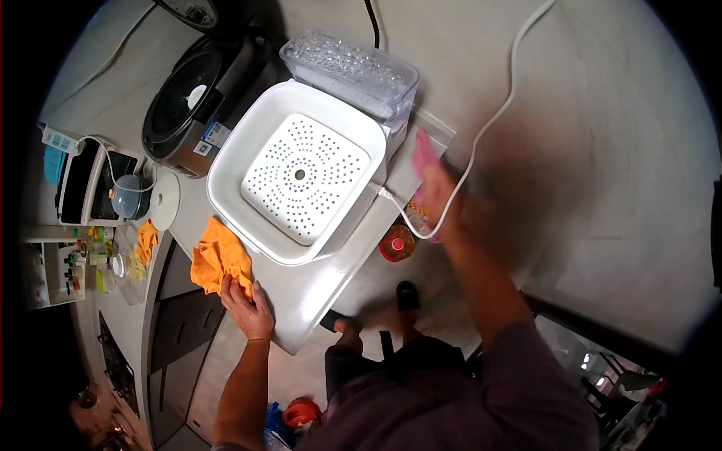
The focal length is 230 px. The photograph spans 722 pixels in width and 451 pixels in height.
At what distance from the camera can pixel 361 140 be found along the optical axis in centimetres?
36.9

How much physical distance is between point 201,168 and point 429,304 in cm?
120.0

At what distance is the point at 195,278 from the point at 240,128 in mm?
355

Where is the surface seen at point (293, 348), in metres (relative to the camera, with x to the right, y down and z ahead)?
(-0.183, 0.259, 0.459)

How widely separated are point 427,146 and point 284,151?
0.913 feet

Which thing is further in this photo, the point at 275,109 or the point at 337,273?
the point at 337,273

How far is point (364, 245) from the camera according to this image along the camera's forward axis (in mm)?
456

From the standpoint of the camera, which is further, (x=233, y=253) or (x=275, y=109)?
(x=233, y=253)

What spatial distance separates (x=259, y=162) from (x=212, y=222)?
8.86 inches

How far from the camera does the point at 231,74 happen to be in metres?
0.279

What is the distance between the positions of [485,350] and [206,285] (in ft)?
1.941

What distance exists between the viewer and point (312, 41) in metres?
0.240

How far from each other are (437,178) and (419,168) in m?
0.040

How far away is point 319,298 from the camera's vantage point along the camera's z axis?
0.469 metres

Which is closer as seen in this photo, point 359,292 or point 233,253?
point 233,253

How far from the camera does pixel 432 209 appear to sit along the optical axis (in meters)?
0.428

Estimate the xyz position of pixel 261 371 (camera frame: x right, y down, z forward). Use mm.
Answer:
(-225, 272, 363)

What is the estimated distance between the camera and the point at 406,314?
1.207 m

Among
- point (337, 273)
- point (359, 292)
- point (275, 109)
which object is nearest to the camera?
point (275, 109)

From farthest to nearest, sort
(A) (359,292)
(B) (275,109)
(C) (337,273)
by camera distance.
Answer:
(A) (359,292) → (C) (337,273) → (B) (275,109)

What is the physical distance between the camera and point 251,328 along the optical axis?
41.5 centimetres

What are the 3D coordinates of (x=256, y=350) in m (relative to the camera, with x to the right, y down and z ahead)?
(-0.240, 0.234, 0.384)

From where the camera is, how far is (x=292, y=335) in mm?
459
